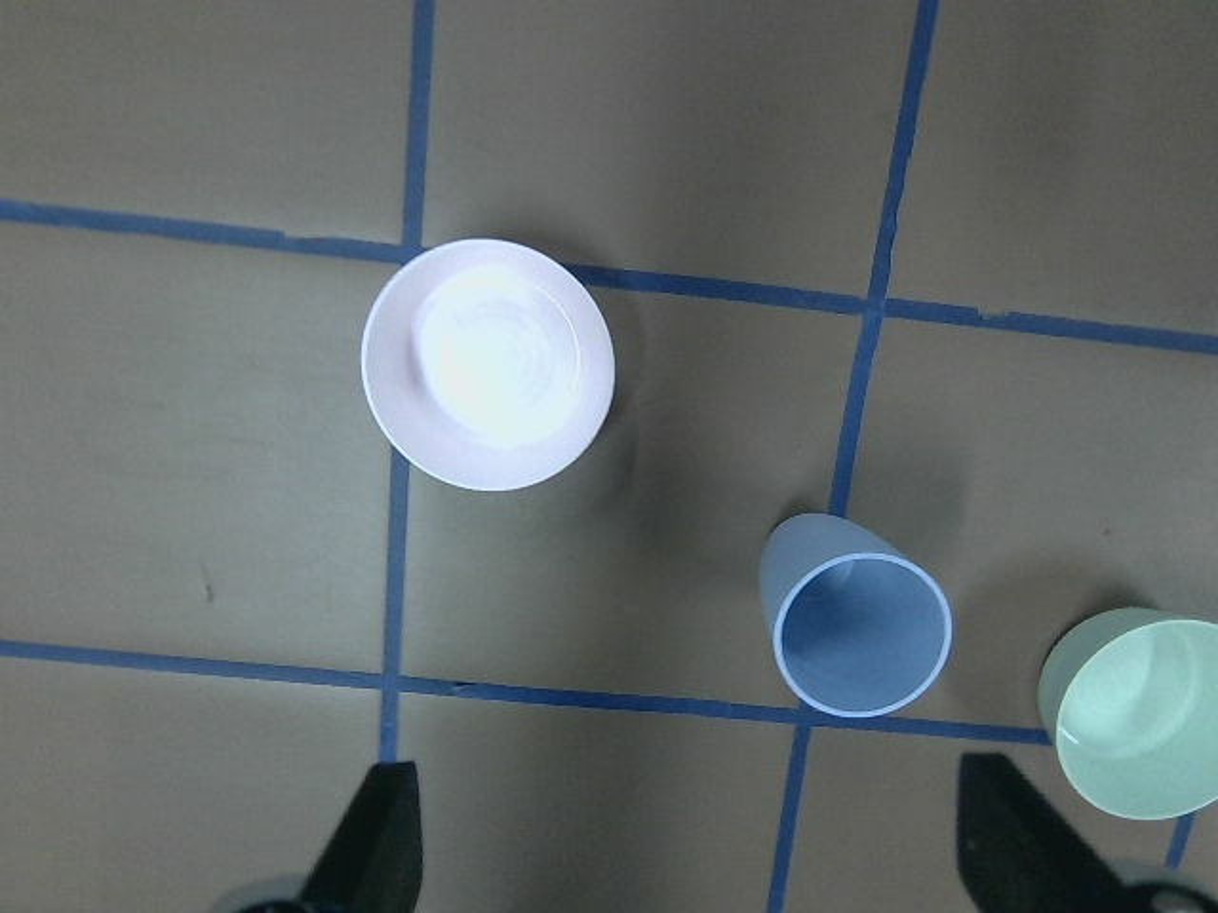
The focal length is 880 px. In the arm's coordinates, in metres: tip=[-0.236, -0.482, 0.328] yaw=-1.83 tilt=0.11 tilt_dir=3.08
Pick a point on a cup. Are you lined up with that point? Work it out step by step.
Cup: at (861, 619)
Going straight down, the gripper lands at: (623, 437)
Error right in the picture ≈ 0.121 m
Error up in the picture ≈ -0.088 m
Picture right, in the arm's axes = (cos(yaw), sin(yaw)) = (cos(-1.83), sin(-1.83)) = (-0.256, -0.967)
Picture up, in the arm's axes = (-sin(yaw), cos(yaw)) = (0.967, -0.256)
Move = error right × picture right + error up × picture up = 0.121 × (-0.256, -0.967) + (-0.088) × (0.967, -0.256) = (-0.116, -0.094) m
Target = tip + move = (-0.236, -0.482) + (-0.116, -0.094) = (-0.352, -0.576) m
Distance to move = √((-0.116)² + (-0.094)²) = 0.149 m
Lined up (within 0.02 m)? 0.149 ≥ 0.02, so no
